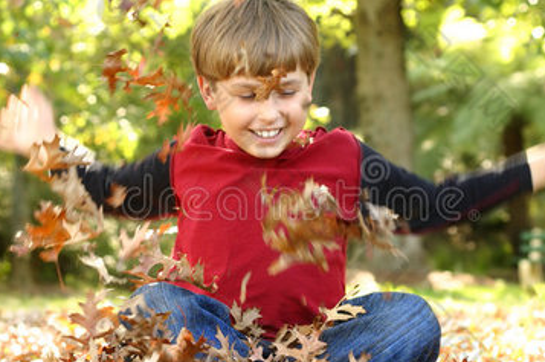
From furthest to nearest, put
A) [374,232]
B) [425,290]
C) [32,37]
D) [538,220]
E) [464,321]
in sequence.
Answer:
1. [538,220]
2. [32,37]
3. [425,290]
4. [464,321]
5. [374,232]

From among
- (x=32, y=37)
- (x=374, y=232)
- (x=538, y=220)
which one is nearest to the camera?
(x=374, y=232)

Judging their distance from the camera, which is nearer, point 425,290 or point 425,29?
point 425,290

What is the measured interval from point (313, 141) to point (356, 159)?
0.15 metres

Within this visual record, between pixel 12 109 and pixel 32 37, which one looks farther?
pixel 32 37

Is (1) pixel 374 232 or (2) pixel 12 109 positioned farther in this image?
(2) pixel 12 109

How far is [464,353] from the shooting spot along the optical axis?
3925 millimetres

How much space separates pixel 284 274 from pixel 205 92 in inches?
27.6

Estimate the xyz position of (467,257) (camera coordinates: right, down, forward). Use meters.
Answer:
(3.54, 1.38, 17.10)

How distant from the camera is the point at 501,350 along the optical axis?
405 cm

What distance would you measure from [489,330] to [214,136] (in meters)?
2.10

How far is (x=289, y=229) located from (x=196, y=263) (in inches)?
19.7

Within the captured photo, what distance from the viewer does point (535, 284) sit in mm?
11007

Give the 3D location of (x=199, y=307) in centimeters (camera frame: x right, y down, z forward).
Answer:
(-21, 37, 276)

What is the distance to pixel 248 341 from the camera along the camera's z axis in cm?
279

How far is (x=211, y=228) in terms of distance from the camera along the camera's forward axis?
2934 mm

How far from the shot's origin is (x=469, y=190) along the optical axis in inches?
116

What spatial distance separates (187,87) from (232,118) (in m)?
0.23

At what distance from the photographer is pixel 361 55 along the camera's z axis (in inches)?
415

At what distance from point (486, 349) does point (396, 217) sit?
1.69 meters

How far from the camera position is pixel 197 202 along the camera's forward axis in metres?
3.04

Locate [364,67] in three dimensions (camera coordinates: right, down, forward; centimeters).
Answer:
(102, -126, 1060)

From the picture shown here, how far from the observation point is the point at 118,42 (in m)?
10.7
